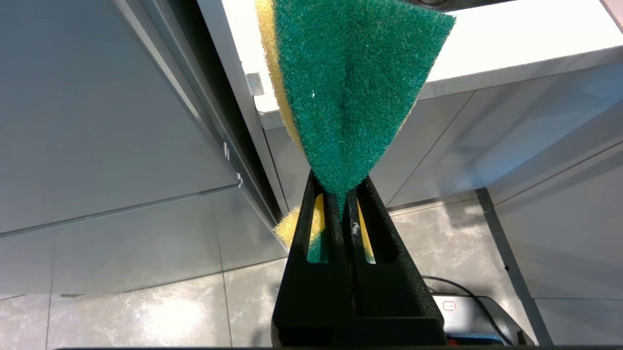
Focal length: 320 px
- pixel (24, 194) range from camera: 30.6 cm
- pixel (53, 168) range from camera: 27.4 cm
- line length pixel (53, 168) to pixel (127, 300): 97.0 cm
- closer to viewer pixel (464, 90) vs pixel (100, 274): pixel (464, 90)
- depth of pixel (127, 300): 105.5 cm
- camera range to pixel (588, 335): 80.8 cm
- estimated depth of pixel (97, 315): 103.9 cm
